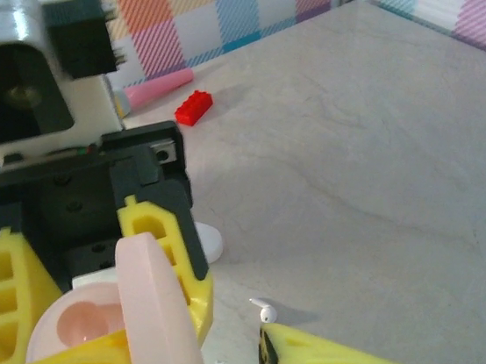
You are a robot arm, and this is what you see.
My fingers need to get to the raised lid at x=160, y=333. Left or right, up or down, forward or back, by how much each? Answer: Left 0.010 m, up 0.021 m, back 0.018 m
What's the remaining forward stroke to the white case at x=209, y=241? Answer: 0.252 m
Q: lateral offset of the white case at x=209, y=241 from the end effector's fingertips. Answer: Right 0.004 m
